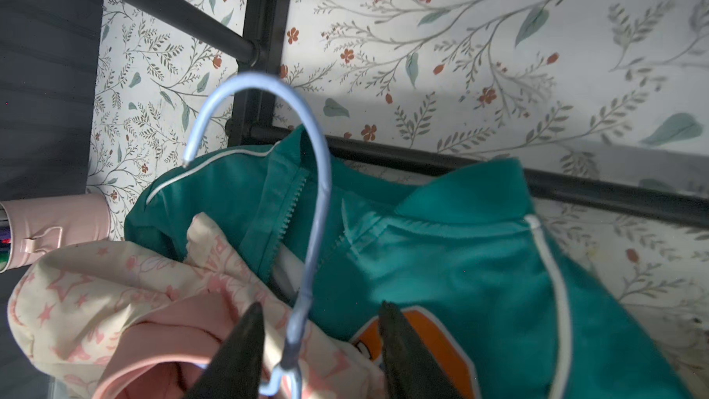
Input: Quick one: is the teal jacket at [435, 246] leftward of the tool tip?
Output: No.
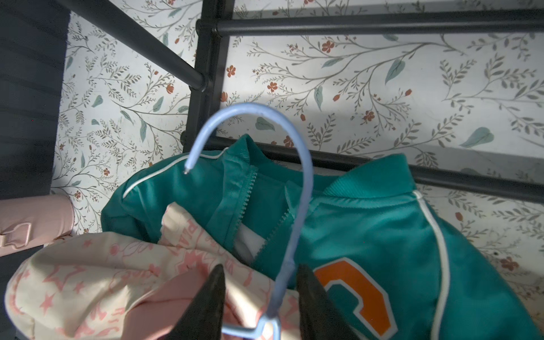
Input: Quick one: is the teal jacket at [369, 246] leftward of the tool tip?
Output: No.
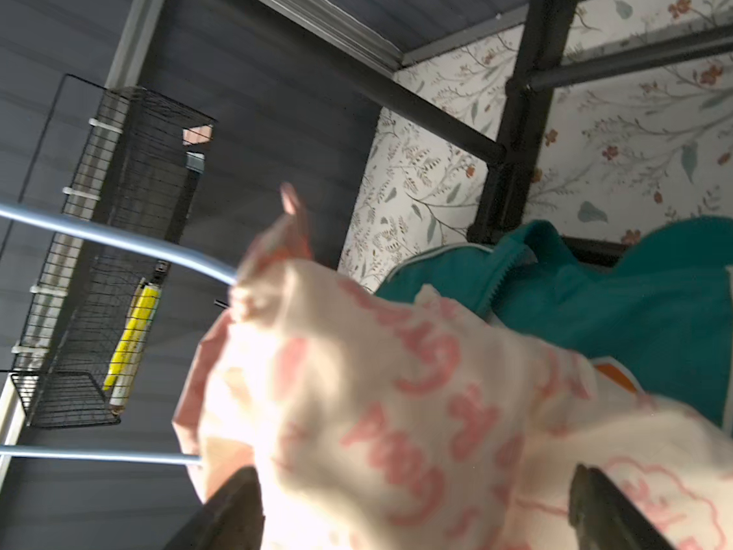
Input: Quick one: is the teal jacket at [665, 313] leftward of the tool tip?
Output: No.
